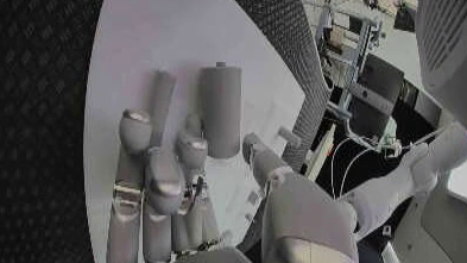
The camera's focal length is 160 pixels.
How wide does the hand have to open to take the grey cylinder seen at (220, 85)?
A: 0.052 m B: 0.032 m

B

